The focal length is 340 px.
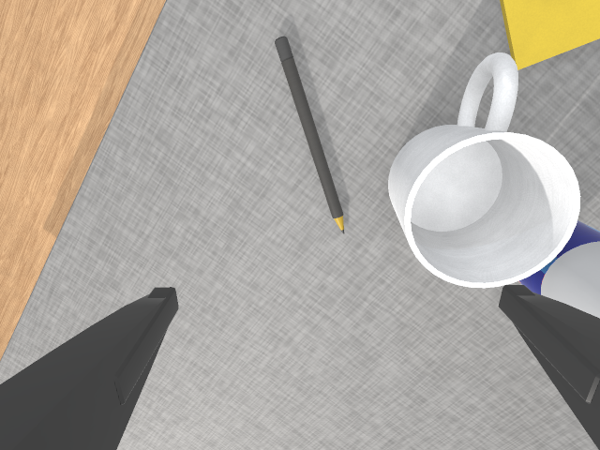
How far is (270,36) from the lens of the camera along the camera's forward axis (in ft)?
0.735

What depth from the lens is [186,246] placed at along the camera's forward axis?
285mm

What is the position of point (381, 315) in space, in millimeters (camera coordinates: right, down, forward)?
(67, 75, 280)

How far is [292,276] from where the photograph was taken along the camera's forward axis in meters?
0.280

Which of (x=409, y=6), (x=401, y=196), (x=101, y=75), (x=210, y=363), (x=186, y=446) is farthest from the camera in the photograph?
(x=101, y=75)

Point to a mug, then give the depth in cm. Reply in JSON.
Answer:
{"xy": [484, 191], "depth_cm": 23.3}

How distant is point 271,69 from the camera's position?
231mm

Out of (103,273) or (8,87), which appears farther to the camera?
(8,87)

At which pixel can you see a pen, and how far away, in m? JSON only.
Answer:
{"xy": [309, 128], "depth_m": 0.231}

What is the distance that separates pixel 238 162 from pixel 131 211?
105mm

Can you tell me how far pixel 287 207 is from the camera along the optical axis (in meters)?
0.261

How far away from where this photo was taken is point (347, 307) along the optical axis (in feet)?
0.926

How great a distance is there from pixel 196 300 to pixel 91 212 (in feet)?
0.384

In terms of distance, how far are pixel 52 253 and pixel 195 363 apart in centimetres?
16.7

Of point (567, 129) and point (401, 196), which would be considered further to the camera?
point (567, 129)

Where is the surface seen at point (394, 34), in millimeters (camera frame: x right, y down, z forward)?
(60, -121, 214)

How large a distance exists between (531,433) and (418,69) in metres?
0.321

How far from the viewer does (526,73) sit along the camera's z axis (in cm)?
21.0

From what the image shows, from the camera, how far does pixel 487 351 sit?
0.276m
